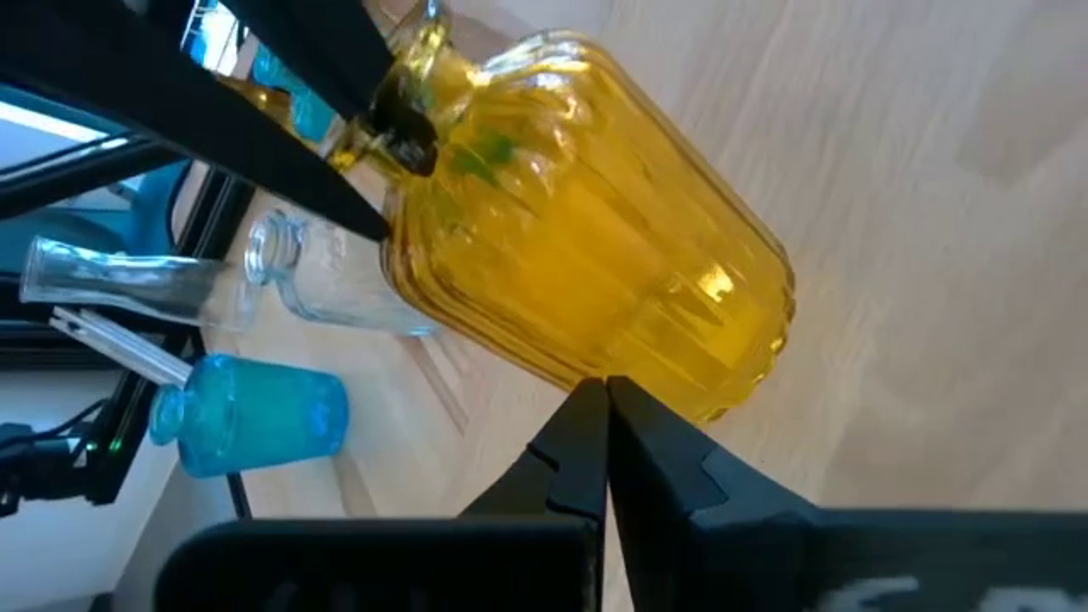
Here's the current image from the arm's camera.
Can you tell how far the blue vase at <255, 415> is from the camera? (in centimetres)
Approx. 30.8 centimetres
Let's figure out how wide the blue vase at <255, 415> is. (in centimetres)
Approx. 6.4 centimetres
